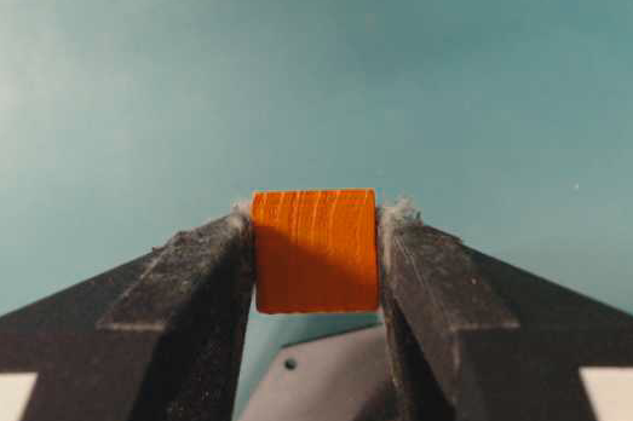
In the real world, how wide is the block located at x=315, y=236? ~2.3 centimeters
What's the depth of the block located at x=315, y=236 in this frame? ~15.4 centimeters
